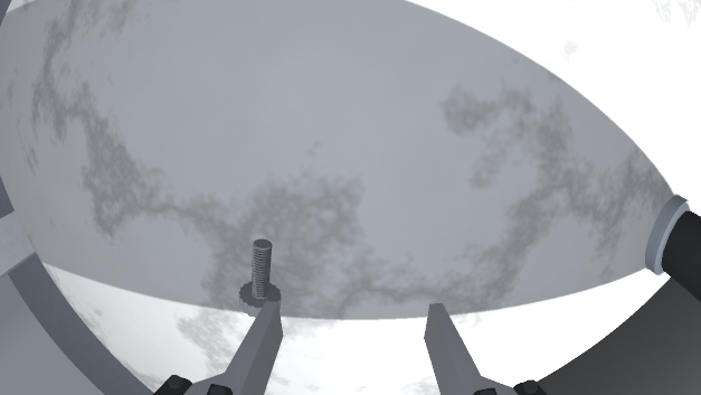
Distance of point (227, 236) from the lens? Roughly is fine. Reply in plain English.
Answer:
It's about 18 cm away.
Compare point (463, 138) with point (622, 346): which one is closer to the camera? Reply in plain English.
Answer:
It looks like point (463, 138) is nearer.
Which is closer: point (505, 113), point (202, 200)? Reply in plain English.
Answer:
That would be point (505, 113).
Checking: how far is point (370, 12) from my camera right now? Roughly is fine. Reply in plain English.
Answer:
It's roughly 13 cm from the lens.
